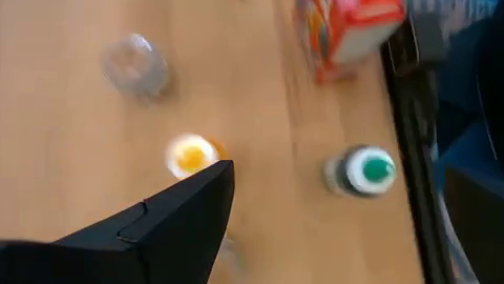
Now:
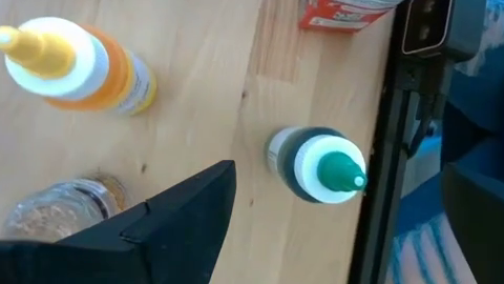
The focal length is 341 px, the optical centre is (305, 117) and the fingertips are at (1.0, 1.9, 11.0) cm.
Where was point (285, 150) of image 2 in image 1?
[338, 170]
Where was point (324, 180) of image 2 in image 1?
[370, 177]
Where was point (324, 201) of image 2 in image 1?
[376, 191]
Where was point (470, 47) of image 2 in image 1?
[440, 56]
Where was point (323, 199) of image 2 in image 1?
[375, 190]
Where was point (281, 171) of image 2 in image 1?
[340, 184]
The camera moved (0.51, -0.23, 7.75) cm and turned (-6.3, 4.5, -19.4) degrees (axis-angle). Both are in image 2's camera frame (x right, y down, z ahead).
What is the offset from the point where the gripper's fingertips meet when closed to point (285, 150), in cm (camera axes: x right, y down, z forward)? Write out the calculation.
Same point in image 1: (338, 170)
Lens distortion: small
Corrected for the turn = (338, 170) rotated by (6.3, -4.5, 19.4) degrees = (298, 136)
Shift in y = 136 − 150 = -14 px
Pixels from centre = 136 − 117 = 19 px
Depth = (focal length × move down − pixels from centre × move ahead) ÷ shift = (341 × (-0.23) − 19 × 7.75) ÷ (-14) = (-78.43 − 147.25) ÷ (-14) = -225.68 ÷ (-14) = 16.1 cm
Right of the camera = (x − centre x) × depth ÷ focal length = (285 − 305) × 16.1 ÷ 341 = -0.9 cm
Down from the camera = (y − centre y) × depth ÷ focal length = (150 − 117) × 16.1 ÷ 341 = 1.6 cm
Offset = (right, down, depth) − fingertips = (-0.9, 1.6, 16.1) − (1.0, 1.9, 11.0) = (-1.9, -0.3, 5.1) cm
Would closing now pinch that exact spot? no
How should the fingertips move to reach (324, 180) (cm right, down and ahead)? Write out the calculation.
Same point in image 1: (370, 177)
Lens distortion: small
Corrected for the turn = (370, 177) rotated by (6.3, -4.5, 19.4) degrees = (326, 152)
Shift in y = 152 − 180 = -28 px
Pixels from centre = 152 − 117 = 35 px
Depth = (focal length × move down − pixels from centre × move ahead) ÷ shift = (341 × (-0.23) − 35 × 7.75) ÷ (-28) = (-78.43 − 271.25) ÷ (-28) = -349.68 ÷ (-28) = 12.5 cm
Right of the camera = (x − centre x) × depth ÷ focal length = (324 − 305) × 12.5 ÷ 341 = 0.7 cm
Down from the camera = (y − centre y) × depth ÷ focal length = (180 − 117) × 12.5 ÷ 341 = 2.3 cm
Offset = (right, down, depth) − fingertips = (0.7, 2.3, 12.5) − (1.0, 1.9, 11.0) = (-0.3, 0.4, 1.5) cm
Would closing now pinch that exact spot? maybe
